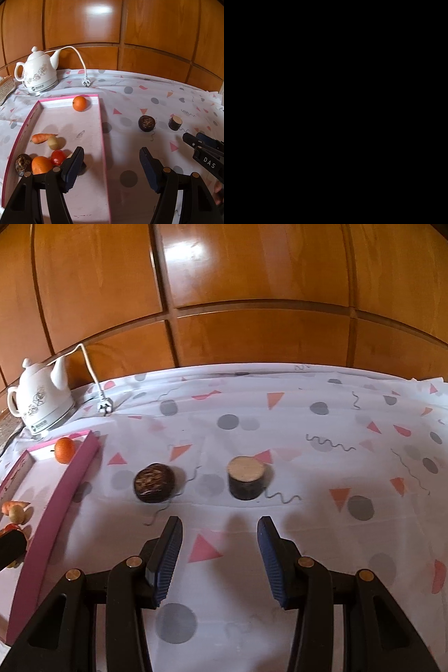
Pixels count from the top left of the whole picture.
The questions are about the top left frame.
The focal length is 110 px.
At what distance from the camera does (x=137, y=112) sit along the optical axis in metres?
0.289

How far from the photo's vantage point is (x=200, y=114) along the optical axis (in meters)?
0.317

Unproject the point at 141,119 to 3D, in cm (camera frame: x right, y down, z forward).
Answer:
(6.9, 1.6, 23.8)

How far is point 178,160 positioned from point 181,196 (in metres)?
0.079

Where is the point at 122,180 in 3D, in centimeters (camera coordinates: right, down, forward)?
(1.7, 11.0, 14.4)

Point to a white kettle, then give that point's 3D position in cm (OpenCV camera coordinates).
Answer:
(38, 74), at (-26.8, -14.4, 30.2)

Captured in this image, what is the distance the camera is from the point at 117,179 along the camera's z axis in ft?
0.478

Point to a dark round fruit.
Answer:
[22,164]

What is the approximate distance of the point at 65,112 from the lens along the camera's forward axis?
0.259 metres

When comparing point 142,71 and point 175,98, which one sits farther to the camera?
point 142,71

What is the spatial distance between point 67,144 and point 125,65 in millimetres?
420

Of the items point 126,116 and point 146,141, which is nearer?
point 146,141

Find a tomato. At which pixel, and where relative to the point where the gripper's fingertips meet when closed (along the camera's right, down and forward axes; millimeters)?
(58, 157), offset (-84, 26, 14)

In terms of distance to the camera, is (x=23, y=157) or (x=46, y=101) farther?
(x=46, y=101)

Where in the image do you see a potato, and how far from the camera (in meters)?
(53,142), 0.163 meters

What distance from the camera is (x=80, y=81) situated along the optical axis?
411mm

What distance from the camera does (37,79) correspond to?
1.012ft

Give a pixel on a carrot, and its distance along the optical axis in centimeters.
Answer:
(42, 138), 17.7 centimeters

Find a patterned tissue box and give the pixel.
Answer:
(1,90)

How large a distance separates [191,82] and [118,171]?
61.0 centimetres

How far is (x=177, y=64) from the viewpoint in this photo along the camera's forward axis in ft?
1.385

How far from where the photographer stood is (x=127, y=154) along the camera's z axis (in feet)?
0.602

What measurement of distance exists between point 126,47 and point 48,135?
1.469ft
